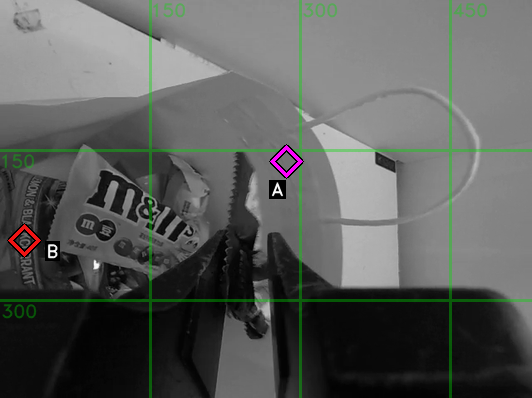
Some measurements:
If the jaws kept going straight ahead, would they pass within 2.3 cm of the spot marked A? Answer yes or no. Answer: no
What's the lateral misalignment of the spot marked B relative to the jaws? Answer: Around 12.4 cm to the left.
